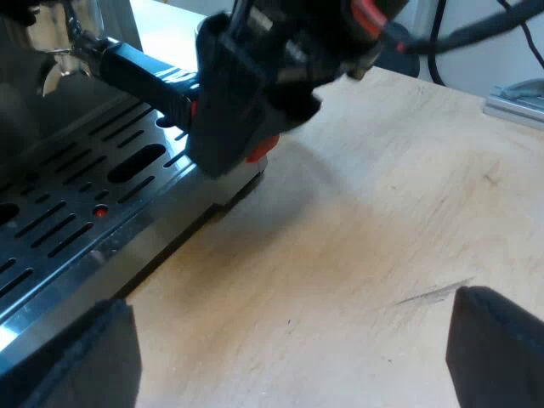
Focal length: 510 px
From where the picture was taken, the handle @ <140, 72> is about 29.1 centimeters away.
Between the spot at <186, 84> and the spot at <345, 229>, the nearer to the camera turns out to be the spot at <186, 84>.
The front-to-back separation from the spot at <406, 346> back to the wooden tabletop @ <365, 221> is 9.0 centimeters.
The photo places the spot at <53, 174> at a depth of 38.3 centimeters.
